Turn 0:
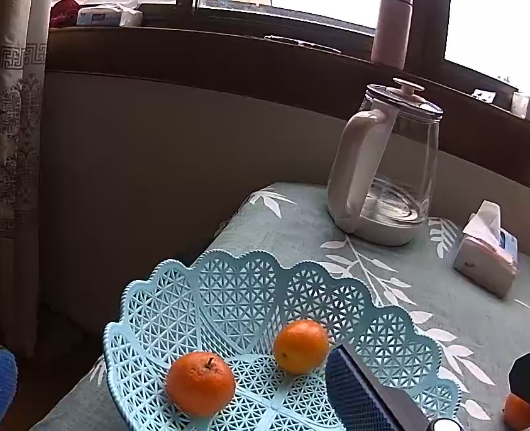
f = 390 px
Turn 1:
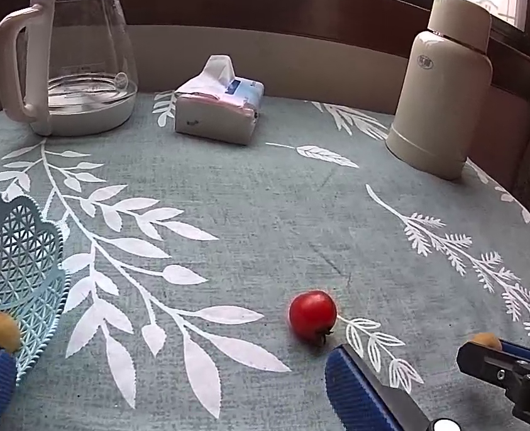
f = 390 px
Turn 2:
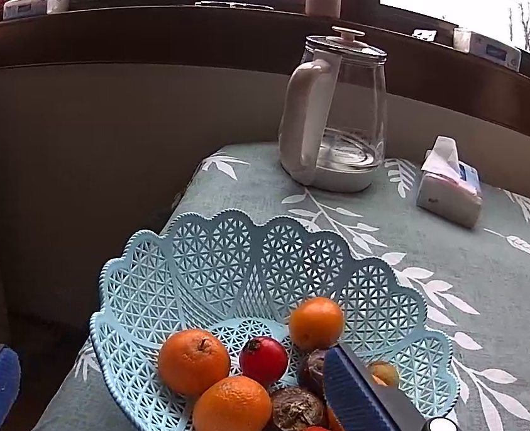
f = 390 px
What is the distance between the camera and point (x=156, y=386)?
approx. 190 mm
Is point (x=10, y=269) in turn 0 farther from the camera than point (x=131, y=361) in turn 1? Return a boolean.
true
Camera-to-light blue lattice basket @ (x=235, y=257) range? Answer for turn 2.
approx. 292 mm
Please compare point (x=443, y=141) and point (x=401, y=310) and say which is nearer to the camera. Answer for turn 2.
point (x=401, y=310)
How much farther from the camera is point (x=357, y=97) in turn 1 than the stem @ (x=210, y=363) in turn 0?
540 mm
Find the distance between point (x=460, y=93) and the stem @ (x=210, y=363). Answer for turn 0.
approx. 657 mm
